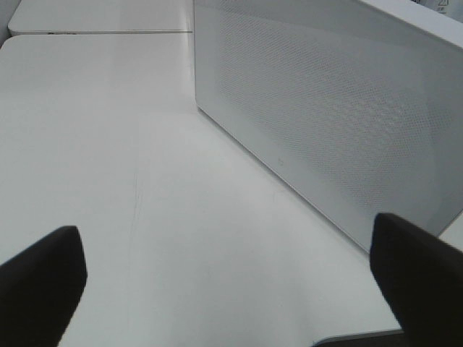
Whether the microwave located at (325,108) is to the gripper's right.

yes

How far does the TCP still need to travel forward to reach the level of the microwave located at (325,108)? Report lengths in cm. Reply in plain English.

Approximately 23.1 centimetres.

